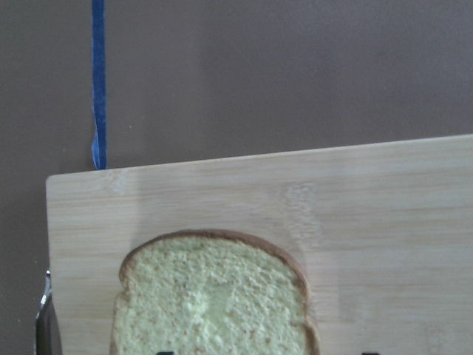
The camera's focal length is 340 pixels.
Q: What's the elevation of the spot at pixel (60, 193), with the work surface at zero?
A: 1.6 cm.
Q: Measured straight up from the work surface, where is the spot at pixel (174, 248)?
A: 3.4 cm.
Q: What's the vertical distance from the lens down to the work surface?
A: 20.7 cm.
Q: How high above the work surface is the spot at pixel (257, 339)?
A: 3.2 cm.
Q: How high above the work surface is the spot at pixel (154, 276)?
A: 3.3 cm.
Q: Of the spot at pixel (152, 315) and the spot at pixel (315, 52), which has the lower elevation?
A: The spot at pixel (315, 52).
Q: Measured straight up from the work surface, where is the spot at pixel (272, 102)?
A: 0.0 cm.
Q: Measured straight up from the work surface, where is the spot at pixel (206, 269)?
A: 3.4 cm.
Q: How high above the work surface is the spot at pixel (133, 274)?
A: 3.3 cm.
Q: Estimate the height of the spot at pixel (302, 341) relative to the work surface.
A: 3.1 cm.
